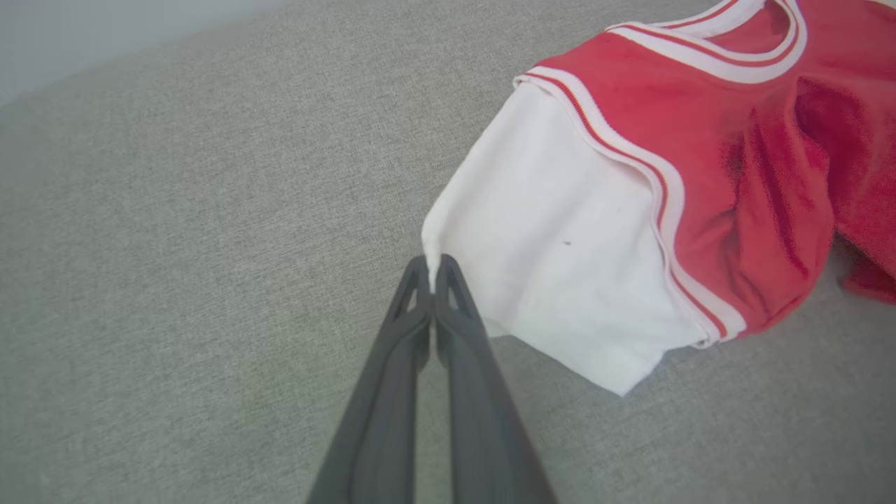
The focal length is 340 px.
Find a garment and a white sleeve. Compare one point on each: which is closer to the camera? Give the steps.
Garment: pixel (729, 102), depth ≈ 18.3 cm
White sleeve: pixel (540, 215), depth ≈ 14.9 cm
Depths: 14.9 < 18.3
Closer: white sleeve
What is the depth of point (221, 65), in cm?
22.4
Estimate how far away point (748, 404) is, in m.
0.145
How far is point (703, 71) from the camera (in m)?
0.190
